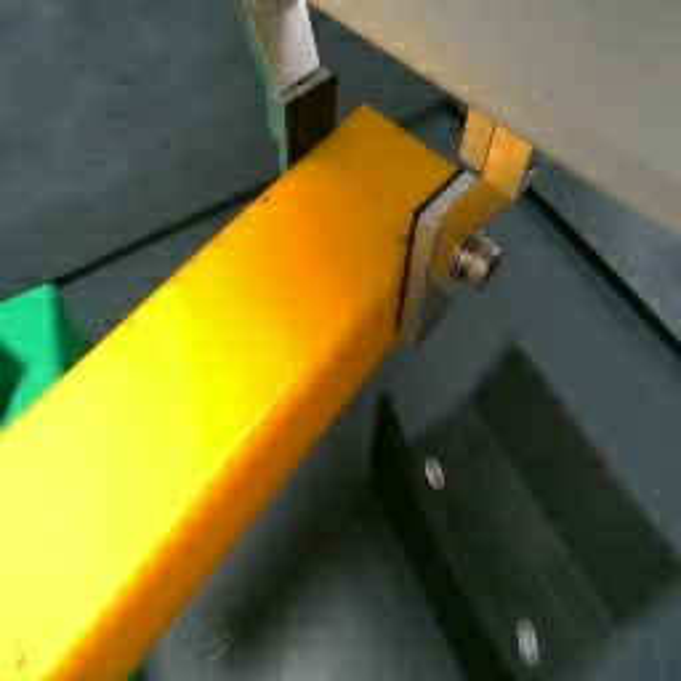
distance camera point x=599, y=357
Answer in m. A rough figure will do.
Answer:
About 0.29 m.
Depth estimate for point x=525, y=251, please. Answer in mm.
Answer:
About 334 mm.
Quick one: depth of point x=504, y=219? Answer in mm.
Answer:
About 350 mm.
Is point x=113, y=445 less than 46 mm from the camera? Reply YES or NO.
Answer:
NO.
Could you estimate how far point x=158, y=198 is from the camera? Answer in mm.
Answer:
About 328 mm.
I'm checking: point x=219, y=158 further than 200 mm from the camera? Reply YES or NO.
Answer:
YES.
